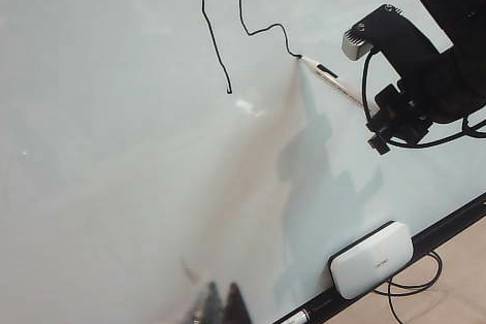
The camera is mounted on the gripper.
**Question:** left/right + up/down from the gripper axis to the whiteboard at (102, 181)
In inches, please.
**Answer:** Left 6.5 inches, down 8.7 inches.

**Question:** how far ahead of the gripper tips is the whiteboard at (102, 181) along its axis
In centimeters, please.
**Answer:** Around 33.0 centimeters.

